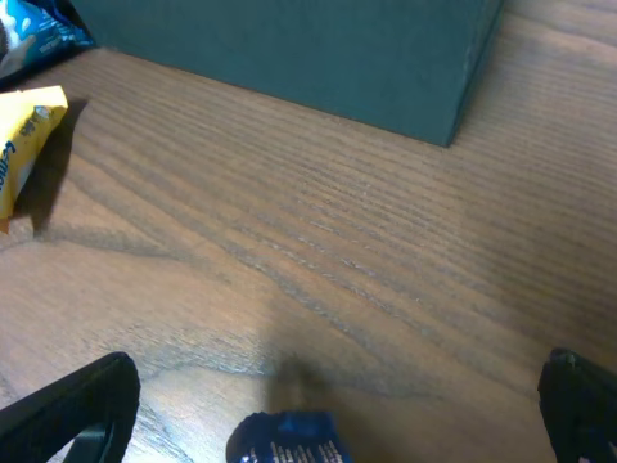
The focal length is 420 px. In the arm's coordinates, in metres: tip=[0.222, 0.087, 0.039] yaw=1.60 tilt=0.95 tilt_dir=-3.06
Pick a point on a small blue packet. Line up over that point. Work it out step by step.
Small blue packet: at (289, 436)
Going straight down, the gripper lands at: (345, 409)
Gap right in the picture ≈ -0.014 m
Gap up in the picture ≈ -0.010 m
Picture right, in the arm's axes = (cos(yaw), sin(yaw)) = (cos(1.60), sin(1.60)) = (-0.029, 1.000)
Picture up, in the arm's axes = (-sin(yaw), cos(yaw)) = (-1.000, -0.029)
Move = gap right × picture right + gap up × picture up = -0.014 × (-0.029, 1.000) + (-0.010) × (-1.000, -0.029) = (0.010, -0.014) m
Goal = tip + move = (0.222, 0.087) + (0.010, -0.014) = (0.232, 0.073) m
Length of the move = √(0.010² + (-0.014)²) = 0.017 m
Lined up before moving (within 0.02 m)? 0.017 < 0.02, so yes
